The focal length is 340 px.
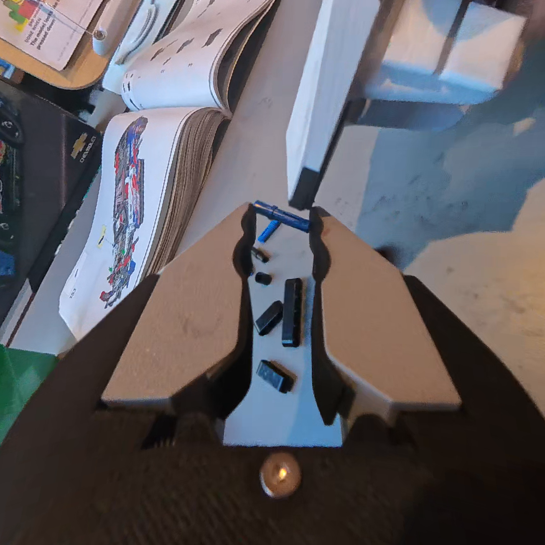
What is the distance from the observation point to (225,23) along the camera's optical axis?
30.8 centimetres

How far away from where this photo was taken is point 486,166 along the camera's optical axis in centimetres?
14.8

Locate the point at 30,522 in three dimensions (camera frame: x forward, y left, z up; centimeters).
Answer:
(5.3, 3.4, -3.5)

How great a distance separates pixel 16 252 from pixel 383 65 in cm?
61.9

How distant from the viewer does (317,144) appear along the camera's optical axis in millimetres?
103

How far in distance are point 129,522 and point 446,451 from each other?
49 millimetres

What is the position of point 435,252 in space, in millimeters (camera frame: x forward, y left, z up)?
(155, -77, 11)

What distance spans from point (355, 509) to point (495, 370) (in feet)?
0.138

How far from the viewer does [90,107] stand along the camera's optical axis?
0.613 m

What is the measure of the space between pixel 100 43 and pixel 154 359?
1.569ft

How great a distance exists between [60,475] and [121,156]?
361 mm

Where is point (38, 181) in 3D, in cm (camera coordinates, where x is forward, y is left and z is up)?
(50.4, 34.6, 14.1)

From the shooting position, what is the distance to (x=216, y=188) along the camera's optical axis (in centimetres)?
28.5

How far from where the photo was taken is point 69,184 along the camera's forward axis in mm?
527

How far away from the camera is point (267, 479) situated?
5.5 centimetres

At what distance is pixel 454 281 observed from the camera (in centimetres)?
14.8

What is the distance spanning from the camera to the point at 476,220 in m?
0.146
